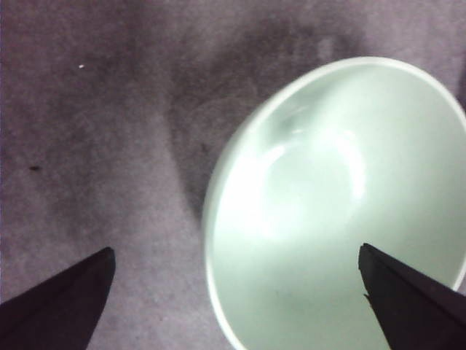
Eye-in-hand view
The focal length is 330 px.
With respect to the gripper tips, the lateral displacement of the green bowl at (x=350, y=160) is 62 millimetres to the right.
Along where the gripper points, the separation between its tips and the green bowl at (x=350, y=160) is 72 millimetres.
